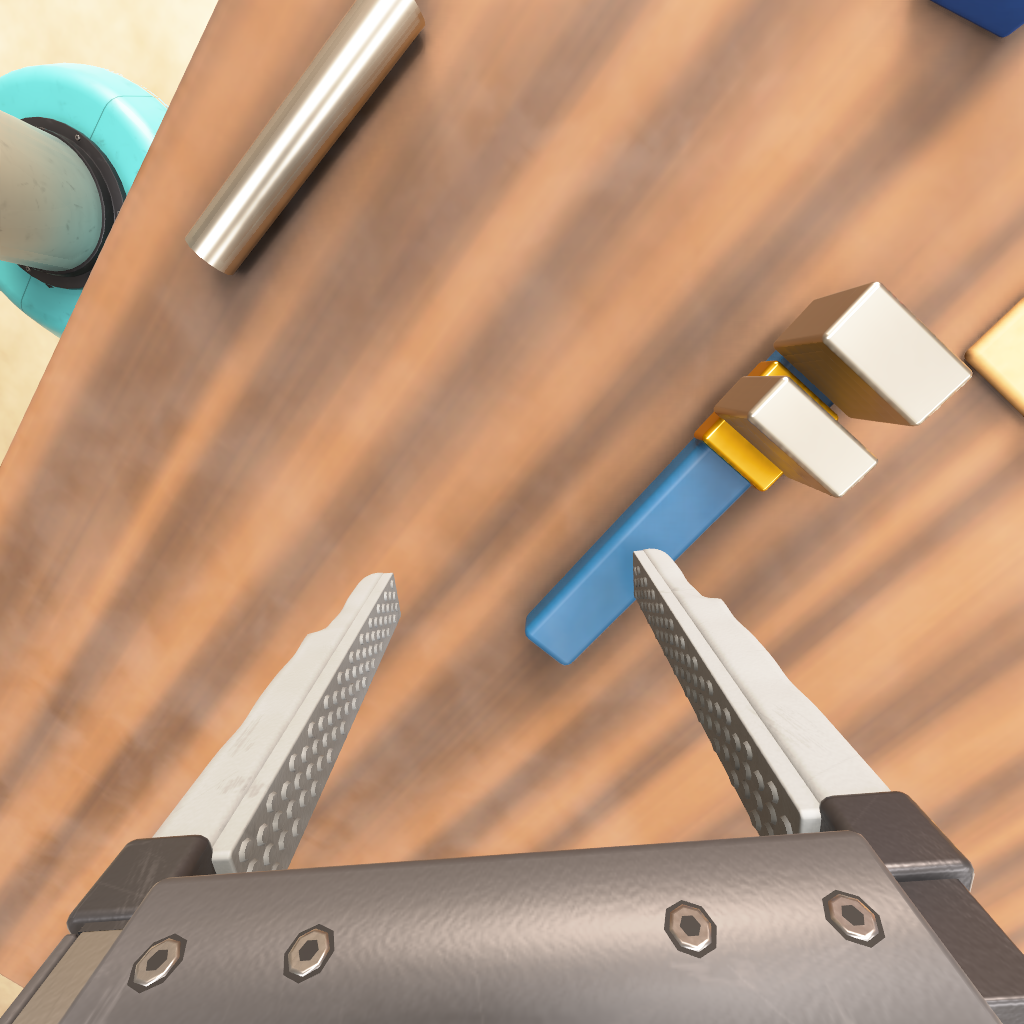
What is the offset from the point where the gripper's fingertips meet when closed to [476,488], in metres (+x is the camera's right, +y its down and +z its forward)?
(-0.016, -0.035, 0.042)

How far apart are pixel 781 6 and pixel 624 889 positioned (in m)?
0.242

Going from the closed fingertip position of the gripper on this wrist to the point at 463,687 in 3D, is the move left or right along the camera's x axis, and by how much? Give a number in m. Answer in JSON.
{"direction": "left", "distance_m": 0.025}

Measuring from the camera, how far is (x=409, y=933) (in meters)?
0.048

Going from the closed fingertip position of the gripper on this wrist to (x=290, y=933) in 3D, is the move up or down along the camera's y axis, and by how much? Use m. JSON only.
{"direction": "down", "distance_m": 0.018}

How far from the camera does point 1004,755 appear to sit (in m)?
0.222

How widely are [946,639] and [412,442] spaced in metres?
0.246

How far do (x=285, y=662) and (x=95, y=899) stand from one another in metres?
0.190

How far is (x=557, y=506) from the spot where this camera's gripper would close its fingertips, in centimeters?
5.3

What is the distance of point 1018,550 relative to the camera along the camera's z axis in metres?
0.197

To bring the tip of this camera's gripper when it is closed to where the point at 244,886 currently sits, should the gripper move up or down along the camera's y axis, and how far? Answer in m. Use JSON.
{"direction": "down", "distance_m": 0.017}

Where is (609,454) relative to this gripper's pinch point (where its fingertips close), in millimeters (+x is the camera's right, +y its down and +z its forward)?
(40, -48, 34)

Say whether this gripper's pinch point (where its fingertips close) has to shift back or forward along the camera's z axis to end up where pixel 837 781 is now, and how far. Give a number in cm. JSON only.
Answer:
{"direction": "back", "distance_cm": 9.6}

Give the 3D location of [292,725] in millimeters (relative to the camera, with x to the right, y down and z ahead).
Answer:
(-43, 42, 95)

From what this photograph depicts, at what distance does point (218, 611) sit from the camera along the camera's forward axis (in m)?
0.236

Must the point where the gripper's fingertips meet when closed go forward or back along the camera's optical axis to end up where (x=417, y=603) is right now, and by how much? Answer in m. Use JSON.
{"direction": "forward", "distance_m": 0.059}

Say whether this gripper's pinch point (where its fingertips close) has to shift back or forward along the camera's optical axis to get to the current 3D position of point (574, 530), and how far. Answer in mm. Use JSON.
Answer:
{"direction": "forward", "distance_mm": 44}

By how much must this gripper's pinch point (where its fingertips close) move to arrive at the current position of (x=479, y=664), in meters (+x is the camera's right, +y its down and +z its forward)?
(-0.016, 0.048, 0.065)

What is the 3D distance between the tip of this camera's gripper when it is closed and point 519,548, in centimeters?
4.9

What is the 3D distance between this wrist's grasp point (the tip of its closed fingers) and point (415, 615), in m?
0.080
